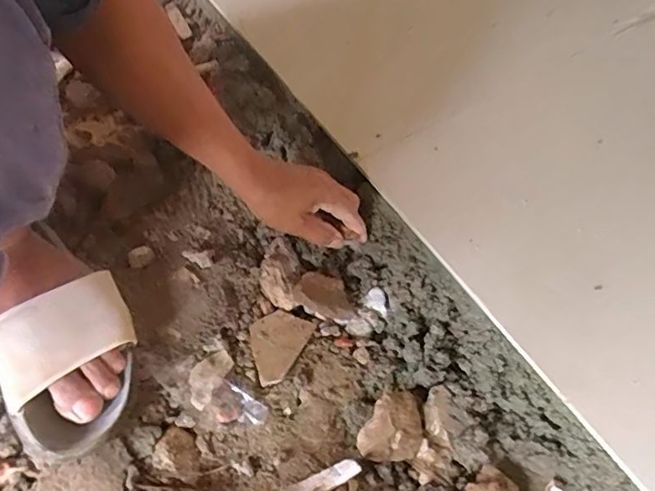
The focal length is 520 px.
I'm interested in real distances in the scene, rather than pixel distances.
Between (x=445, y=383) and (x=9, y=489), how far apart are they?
0.388 m

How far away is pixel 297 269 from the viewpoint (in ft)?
1.824

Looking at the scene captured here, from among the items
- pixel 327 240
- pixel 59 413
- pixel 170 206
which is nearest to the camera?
pixel 59 413

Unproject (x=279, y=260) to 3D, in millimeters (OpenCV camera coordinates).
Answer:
(-50, 16, 543)

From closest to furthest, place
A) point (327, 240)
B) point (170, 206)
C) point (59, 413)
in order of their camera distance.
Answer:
point (59, 413) → point (327, 240) → point (170, 206)

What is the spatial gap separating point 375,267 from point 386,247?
0.079 ft

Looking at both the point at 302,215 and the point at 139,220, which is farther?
the point at 139,220

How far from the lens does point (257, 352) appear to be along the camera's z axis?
0.502 metres

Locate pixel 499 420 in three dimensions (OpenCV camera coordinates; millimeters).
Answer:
(153, 155, 459)

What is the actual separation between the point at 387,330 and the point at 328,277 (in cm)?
8.0

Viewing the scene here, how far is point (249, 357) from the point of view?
501 millimetres

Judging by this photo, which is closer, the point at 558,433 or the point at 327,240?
the point at 558,433

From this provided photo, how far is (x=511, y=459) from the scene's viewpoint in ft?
1.468

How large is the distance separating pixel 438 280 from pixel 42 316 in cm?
35.9

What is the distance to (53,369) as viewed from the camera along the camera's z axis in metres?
0.433

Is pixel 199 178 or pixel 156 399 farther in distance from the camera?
pixel 199 178

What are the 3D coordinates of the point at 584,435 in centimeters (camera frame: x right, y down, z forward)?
(20.9, 15.5, 42.1)

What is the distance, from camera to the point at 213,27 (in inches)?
29.46

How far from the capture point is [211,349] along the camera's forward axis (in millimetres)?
509

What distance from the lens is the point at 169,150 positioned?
0.642 meters

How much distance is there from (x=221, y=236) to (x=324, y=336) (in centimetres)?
15.9

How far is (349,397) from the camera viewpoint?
48.0 cm

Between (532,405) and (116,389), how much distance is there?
1.200 ft
